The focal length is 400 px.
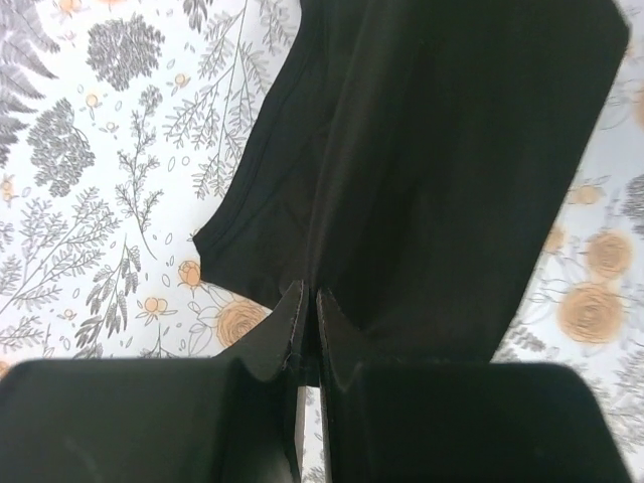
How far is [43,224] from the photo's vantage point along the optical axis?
0.303 metres

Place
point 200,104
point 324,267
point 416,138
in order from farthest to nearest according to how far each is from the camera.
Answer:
1. point 200,104
2. point 416,138
3. point 324,267

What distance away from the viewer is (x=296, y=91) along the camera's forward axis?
27.2 cm

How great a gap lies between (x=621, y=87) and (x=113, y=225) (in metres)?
0.373

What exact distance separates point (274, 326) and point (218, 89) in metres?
0.242

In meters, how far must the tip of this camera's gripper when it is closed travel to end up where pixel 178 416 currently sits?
0.115

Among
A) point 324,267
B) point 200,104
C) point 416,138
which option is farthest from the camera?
point 200,104

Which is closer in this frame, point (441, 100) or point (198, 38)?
point (441, 100)

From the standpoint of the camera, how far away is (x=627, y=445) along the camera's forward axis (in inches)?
1.18

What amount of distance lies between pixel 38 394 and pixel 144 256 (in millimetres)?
281

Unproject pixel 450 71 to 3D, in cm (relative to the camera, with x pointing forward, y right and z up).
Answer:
(24.7, 8.6, 10.9)

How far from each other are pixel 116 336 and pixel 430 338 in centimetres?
22.7

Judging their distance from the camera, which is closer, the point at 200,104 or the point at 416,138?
the point at 416,138

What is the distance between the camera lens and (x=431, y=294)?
9.86 inches

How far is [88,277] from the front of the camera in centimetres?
29.8

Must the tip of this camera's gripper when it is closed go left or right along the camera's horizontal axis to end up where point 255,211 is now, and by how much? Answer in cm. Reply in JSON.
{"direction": "left", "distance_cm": 4.0}

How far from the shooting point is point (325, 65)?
26.4 cm

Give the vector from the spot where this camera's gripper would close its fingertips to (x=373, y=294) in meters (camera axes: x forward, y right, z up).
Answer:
(0.099, 0.039, -0.013)

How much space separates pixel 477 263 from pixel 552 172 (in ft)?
0.271

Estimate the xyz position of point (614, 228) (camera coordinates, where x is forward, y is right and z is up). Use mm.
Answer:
(262, 201, 11)

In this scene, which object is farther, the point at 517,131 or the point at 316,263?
the point at 517,131

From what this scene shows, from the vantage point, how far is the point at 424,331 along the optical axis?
0.830 feet

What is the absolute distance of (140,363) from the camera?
0.035 meters

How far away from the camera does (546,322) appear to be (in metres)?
0.264

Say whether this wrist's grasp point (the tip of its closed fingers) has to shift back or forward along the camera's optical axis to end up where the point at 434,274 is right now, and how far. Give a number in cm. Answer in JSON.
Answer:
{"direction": "forward", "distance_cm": 10.1}

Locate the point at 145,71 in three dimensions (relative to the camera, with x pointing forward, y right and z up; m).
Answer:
(0.297, -0.128, 0.132)

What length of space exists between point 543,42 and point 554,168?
8.2 centimetres
